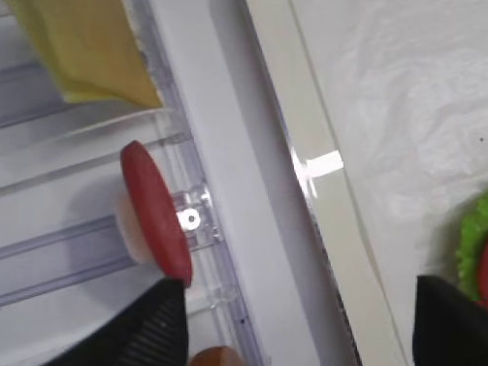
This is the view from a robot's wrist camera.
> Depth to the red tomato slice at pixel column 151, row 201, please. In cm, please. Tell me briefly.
23.5 cm from the camera.
